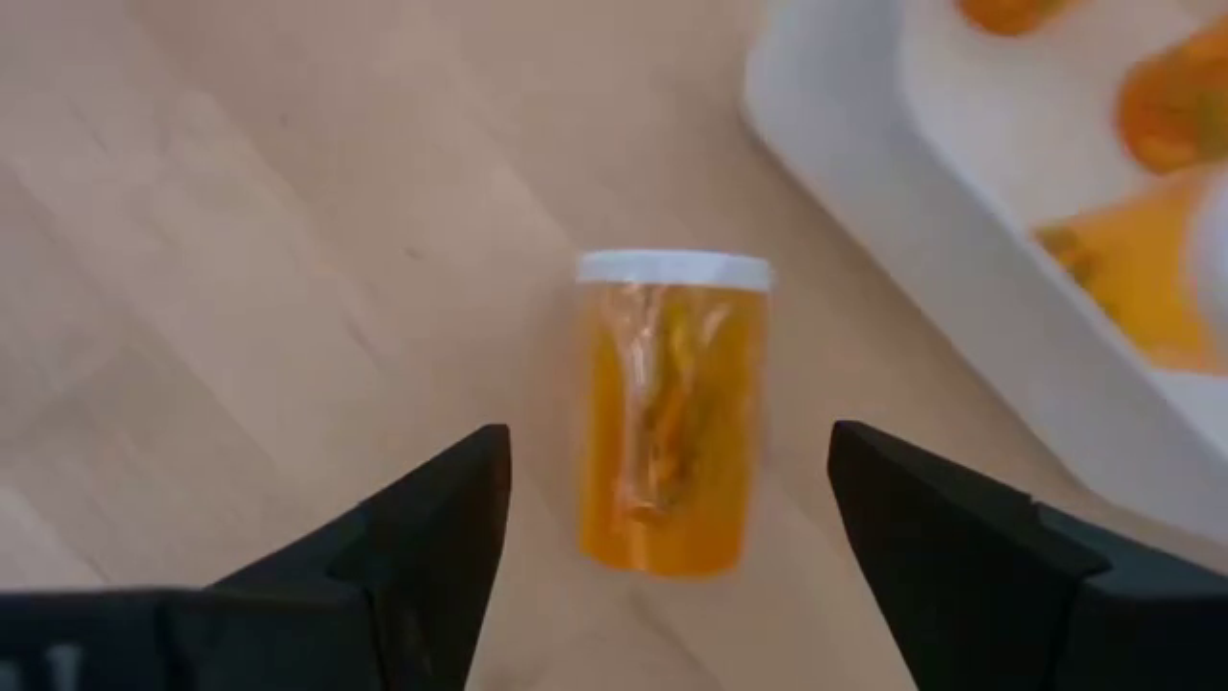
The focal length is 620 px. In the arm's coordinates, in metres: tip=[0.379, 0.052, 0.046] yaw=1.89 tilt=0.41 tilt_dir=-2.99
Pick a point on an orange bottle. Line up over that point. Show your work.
Orange bottle: pixel (670, 415)
Where the gripper would land: (657, 440)
Gap right in the image ≈ 0.003 m
Gap up in the image ≈ 0.004 m
Image right, in the arm's axes = (cos(yaw), sin(yaw)) = (cos(1.89), sin(1.89)) = (-0.314, 0.949)
Image up, in the arm's axes = (-sin(yaw), cos(yaw)) = (-0.949, -0.314)
Move = gap right · image right + gap up · image up = 0.003 · (-0.314, 0.949) + 0.004 · (-0.949, -0.314) = (-0.005, 0.002) m
Goal = tip + move = (0.379, 0.052) + (-0.005, 0.002) = (0.374, 0.054) m
Length of the move = √((-0.005)² + 0.002²) = 0.005 m
Lined up before the move (within 0.02 m)? 0.005 < 0.02, so yes
